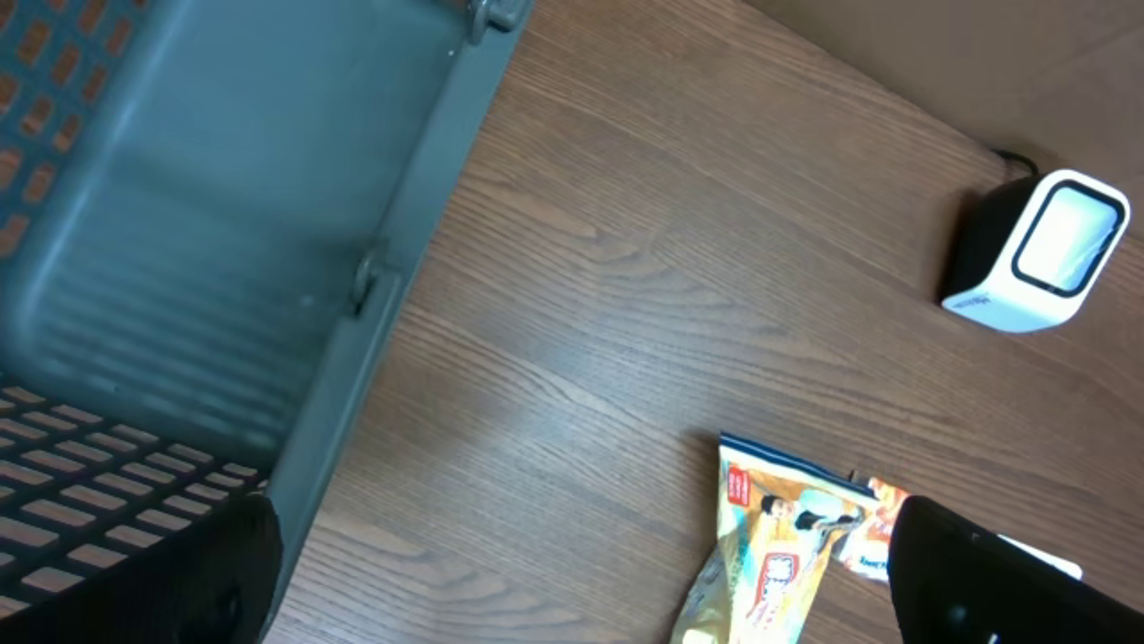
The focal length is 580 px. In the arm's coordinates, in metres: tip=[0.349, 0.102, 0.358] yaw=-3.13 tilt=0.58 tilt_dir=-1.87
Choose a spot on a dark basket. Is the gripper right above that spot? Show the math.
Dark basket: pixel (215, 269)
Where the gripper would land: (482, 410)
Gap right in the picture ≈ -0.198 m
Gap up in the picture ≈ 0.103 m
Picture right, in the arm's axes = (cos(yaw), sin(yaw)) = (cos(-3.13), sin(-3.13)) = (-1.000, -0.012)
Picture up, in the arm's axes = (-sin(yaw), cos(yaw)) = (0.012, -1.000)
Move = gap right * picture right + gap up * picture up = -0.198 * (-1.000, -0.012) + 0.103 * (0.012, -1.000) = (0.199, -0.101) m
New position = tip + move = (0.349, 0.102) + (0.199, -0.101) = (0.548, 0.001) m
Length of the move = sqrt(0.199^2 + (-0.101)^2) = 0.223 m
Lined up (within 0.02 m)? 0.223 >= 0.02, so no
